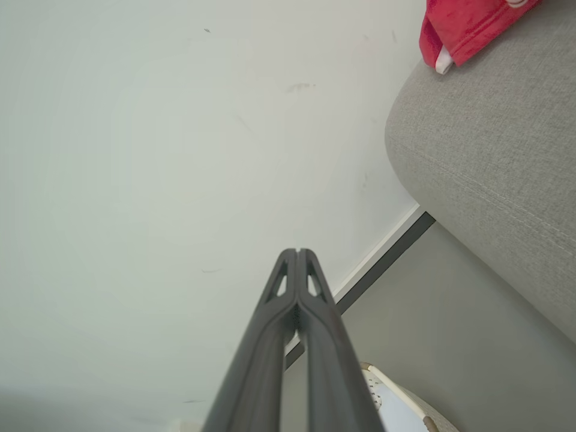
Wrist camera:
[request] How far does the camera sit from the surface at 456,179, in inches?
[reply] 10.3 inches from the camera.
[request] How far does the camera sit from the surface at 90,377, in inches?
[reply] 30.8 inches from the camera.
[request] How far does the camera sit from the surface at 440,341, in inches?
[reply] 20.4 inches from the camera.
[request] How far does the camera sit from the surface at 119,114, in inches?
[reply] 20.0 inches from the camera.
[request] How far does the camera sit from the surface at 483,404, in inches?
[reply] 16.1 inches from the camera.
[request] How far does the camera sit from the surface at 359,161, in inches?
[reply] 23.2 inches from the camera.
